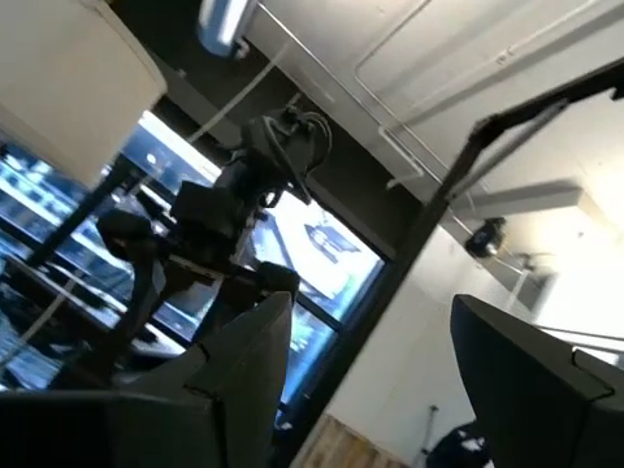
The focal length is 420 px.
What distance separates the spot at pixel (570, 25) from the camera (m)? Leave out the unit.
2.00
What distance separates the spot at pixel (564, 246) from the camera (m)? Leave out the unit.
3.19
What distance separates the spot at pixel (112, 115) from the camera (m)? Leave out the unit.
0.61
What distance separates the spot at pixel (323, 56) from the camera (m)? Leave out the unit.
3.15
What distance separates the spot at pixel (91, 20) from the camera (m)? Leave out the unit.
0.56
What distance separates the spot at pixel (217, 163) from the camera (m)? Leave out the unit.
3.40
